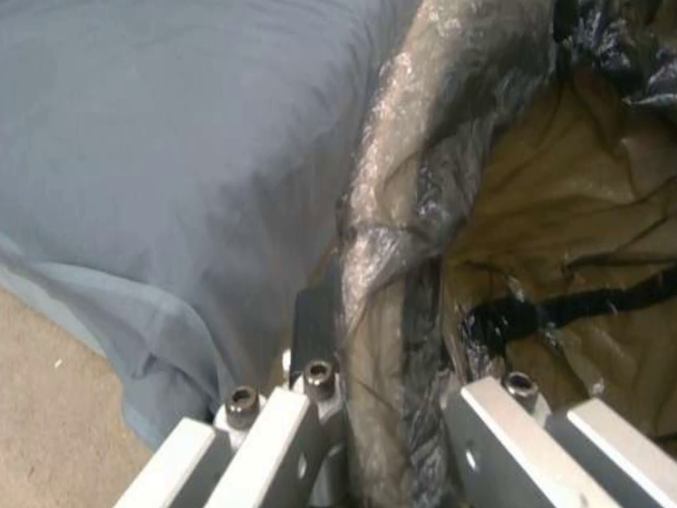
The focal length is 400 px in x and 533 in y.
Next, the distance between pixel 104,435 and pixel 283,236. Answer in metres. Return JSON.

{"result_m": 0.345}

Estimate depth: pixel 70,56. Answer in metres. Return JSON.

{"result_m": 0.429}

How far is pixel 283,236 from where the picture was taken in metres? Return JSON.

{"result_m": 0.375}

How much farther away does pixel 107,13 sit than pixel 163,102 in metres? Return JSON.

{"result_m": 0.118}

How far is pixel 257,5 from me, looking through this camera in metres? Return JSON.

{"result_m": 0.507}

